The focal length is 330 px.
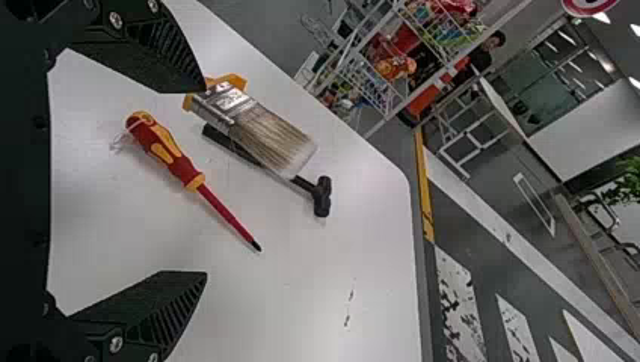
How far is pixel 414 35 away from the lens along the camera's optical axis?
151.5 centimetres

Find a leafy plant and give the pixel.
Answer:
(628,181)

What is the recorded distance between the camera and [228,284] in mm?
332

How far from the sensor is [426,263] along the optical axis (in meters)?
2.029

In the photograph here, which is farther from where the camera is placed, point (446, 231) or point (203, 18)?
point (446, 231)

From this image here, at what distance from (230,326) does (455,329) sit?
1830 millimetres

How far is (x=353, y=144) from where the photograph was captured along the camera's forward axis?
2.257 ft

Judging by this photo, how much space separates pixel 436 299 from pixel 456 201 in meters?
1.361

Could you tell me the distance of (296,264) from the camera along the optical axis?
40.4 centimetres

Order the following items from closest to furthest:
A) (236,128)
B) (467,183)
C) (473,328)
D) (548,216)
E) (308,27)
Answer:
(236,128)
(473,328)
(308,27)
(467,183)
(548,216)

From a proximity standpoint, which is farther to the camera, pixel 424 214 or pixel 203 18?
pixel 424 214

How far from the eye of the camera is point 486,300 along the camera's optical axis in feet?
7.431

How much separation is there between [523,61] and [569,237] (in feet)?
12.247

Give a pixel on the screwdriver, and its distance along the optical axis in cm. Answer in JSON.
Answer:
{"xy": [162, 145], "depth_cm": 34.2}

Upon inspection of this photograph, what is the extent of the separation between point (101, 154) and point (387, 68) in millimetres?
1161

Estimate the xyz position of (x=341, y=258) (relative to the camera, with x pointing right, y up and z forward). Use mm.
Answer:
(24, -112, 465)

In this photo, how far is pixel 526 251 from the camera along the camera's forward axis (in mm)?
3542

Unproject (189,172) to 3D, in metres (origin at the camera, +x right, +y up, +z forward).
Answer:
(-0.146, 0.007, 0.353)

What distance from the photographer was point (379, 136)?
2732mm
